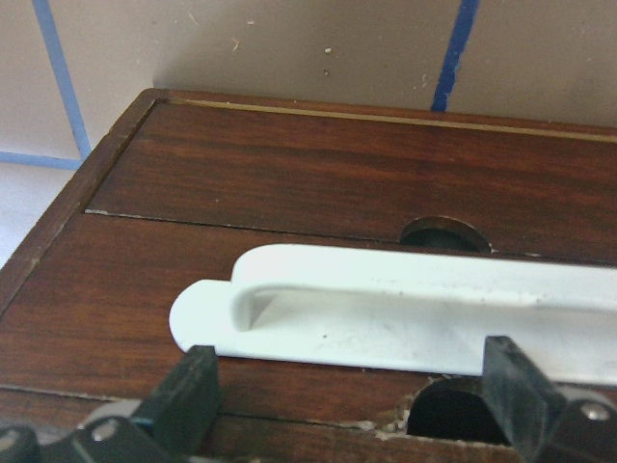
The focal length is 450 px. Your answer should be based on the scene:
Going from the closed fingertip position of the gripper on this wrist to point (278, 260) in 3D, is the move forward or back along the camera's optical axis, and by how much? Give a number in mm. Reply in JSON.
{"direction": "back", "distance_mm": 26}

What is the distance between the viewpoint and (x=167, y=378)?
0.386 feet

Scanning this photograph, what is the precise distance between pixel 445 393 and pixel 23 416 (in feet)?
0.42

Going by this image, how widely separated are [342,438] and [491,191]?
146 mm

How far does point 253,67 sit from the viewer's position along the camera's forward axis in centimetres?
26.8

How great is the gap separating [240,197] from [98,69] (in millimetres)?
148

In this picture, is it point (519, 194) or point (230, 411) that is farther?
point (519, 194)

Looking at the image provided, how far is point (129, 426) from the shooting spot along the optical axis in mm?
94

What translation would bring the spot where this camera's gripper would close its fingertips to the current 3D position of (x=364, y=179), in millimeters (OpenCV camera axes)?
(13, -64, 64)

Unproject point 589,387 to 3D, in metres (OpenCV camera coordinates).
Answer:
(0.087, 0.050, 0.143)

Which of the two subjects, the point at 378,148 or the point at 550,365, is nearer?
the point at 550,365

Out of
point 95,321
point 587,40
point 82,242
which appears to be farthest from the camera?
point 587,40

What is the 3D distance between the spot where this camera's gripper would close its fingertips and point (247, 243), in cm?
5.9

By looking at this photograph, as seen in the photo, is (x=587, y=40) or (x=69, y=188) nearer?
(x=69, y=188)

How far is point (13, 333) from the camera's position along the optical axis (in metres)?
0.15

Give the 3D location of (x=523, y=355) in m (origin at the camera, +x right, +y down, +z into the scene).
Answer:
(0.058, 0.035, 0.125)

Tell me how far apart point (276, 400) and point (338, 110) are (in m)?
0.18

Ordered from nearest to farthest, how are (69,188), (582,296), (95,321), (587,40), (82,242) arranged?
(582,296), (95,321), (82,242), (69,188), (587,40)

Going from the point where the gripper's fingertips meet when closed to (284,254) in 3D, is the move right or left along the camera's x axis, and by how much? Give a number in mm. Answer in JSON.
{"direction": "left", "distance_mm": 21}

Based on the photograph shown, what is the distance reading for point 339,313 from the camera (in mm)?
152

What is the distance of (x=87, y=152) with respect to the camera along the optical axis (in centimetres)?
32.4

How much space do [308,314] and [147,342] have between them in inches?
2.13

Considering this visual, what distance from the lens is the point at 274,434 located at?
13.0 centimetres

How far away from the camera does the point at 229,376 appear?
14.3 cm

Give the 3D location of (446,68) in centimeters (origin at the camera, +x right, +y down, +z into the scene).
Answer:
(7.5, -9.3, 25.8)

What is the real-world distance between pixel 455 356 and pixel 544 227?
9.6 centimetres

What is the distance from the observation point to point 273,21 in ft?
0.82
